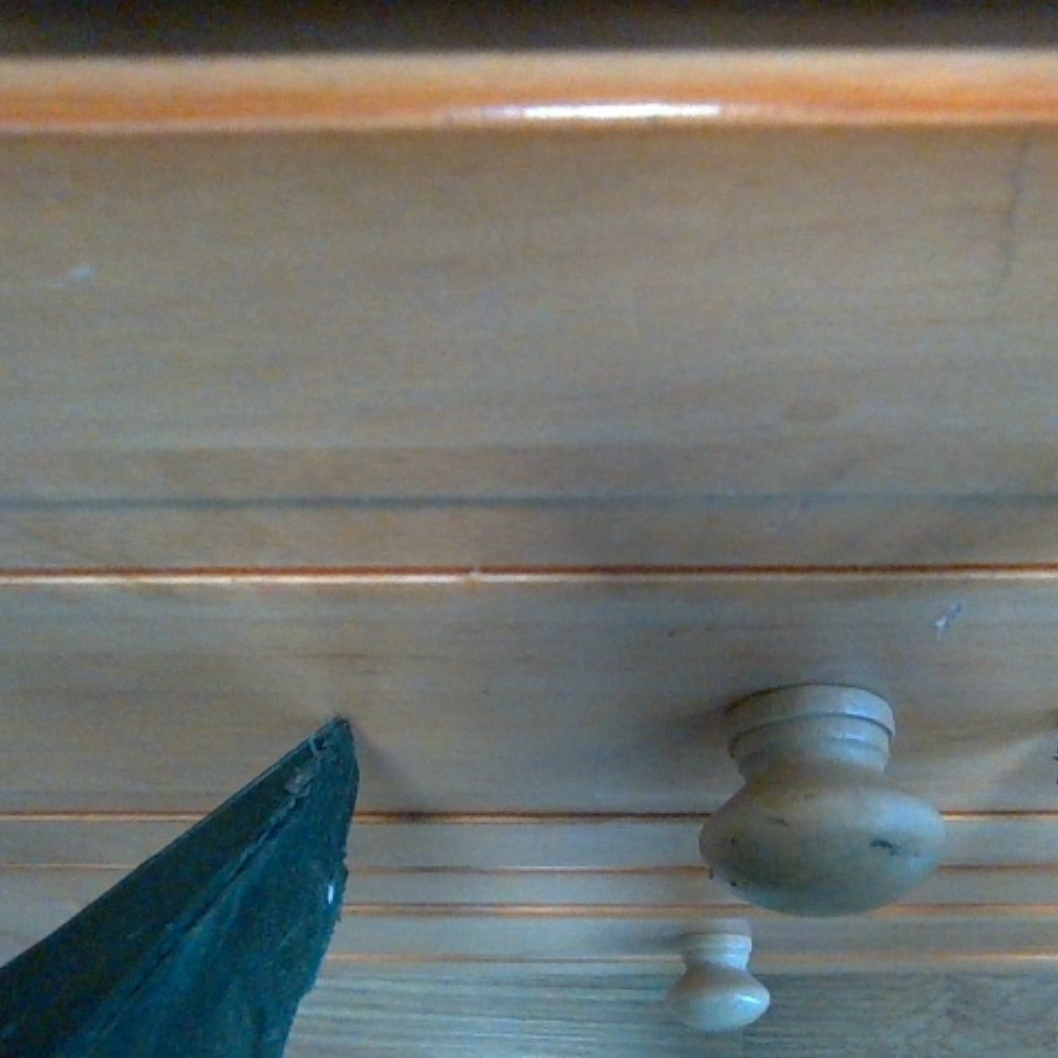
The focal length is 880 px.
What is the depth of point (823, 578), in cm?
7.4
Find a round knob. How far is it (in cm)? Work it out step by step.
Position in the image: (816, 836)
Endpoints: (821, 686), (821, 913)
Apparent size = 913 - 686 = 227 px
Actual size ~ 2.3 cm
Distance from the camera = focal length * actual size / apparent size = 880 * 2.3 / 227 = 8.9 cm
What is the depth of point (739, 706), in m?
0.092
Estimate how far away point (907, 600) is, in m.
0.077
